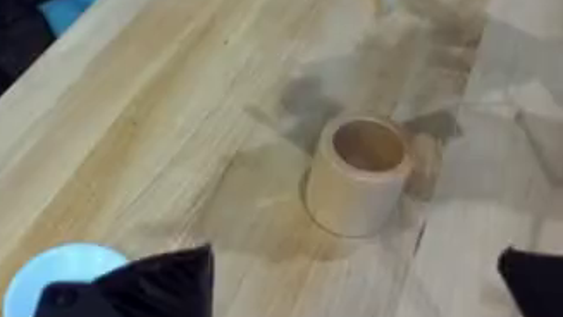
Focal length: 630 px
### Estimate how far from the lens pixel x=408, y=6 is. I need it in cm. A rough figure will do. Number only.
60

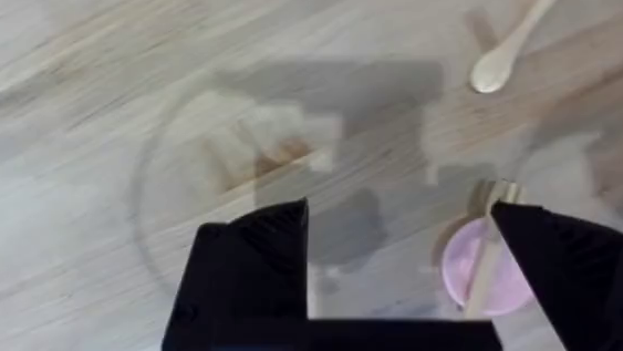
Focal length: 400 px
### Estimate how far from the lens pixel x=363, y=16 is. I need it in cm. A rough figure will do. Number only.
30

